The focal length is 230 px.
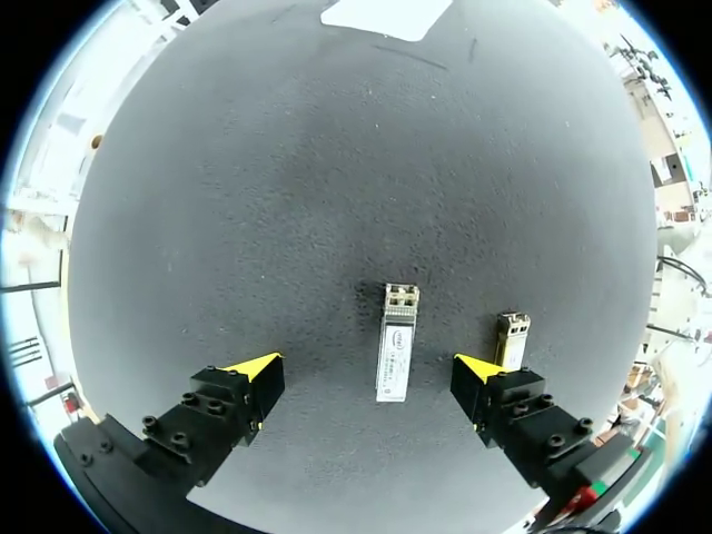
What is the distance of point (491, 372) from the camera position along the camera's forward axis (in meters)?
0.075

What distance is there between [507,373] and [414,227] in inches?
2.97

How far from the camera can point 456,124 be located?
0.105 m

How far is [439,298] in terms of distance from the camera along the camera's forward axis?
0.108 metres

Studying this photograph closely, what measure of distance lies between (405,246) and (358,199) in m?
0.031

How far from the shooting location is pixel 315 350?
0.350 feet

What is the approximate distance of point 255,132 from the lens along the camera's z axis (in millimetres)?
103

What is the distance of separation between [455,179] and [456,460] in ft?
0.570

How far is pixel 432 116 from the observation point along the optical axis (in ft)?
0.343

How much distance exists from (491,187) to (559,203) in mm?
58

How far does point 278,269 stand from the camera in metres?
0.105

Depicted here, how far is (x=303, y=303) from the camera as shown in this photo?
0.106 meters

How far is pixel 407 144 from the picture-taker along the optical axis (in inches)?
4.13

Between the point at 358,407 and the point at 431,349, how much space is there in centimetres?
4.8

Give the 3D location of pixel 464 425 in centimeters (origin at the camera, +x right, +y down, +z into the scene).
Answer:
(5.9, 9.3, 11.0)

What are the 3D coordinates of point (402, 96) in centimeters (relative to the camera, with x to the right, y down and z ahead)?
(2.0, -9.9, 10.4)

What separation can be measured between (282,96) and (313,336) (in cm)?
13.6

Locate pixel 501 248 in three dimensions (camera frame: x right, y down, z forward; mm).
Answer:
(70, -12, 108)
